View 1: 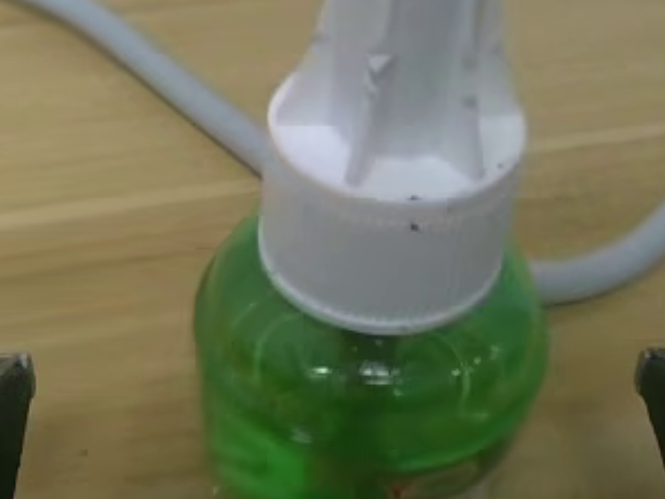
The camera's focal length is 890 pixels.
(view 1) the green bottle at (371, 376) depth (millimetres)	88
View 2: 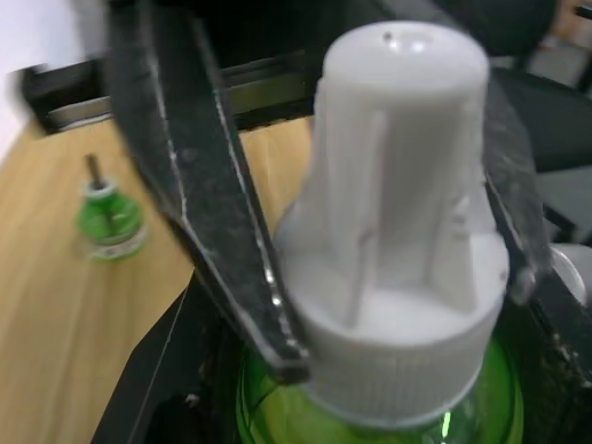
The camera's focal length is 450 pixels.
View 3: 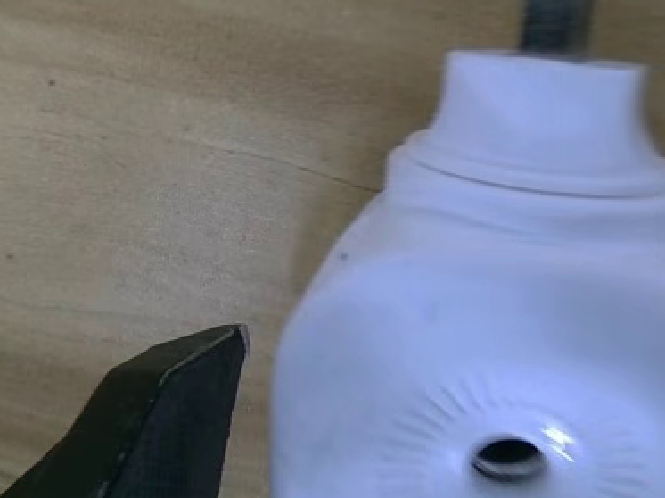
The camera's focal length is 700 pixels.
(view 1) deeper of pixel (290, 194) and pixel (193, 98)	pixel (193, 98)
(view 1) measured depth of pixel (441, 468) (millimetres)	93
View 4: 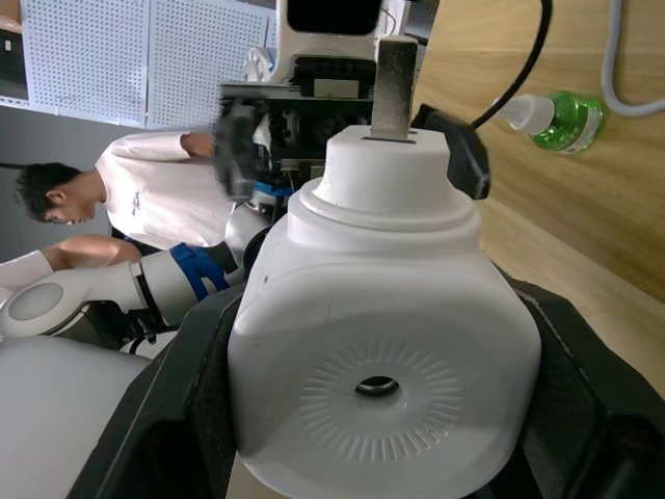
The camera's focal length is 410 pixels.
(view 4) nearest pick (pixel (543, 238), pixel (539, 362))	pixel (539, 362)
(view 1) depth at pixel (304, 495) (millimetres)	97
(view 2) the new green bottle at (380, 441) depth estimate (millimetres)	61
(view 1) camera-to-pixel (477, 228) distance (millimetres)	81
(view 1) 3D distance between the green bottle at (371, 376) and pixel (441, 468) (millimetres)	14
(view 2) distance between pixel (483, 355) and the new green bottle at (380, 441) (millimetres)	18
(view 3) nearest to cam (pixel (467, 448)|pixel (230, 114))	pixel (467, 448)
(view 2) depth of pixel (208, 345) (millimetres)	64
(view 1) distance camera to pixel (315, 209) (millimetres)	78
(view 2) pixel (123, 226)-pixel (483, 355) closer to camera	pixel (483, 355)
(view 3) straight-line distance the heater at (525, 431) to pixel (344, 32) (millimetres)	62
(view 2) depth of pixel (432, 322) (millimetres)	54
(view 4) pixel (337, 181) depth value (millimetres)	70
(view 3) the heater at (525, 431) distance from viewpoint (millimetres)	76
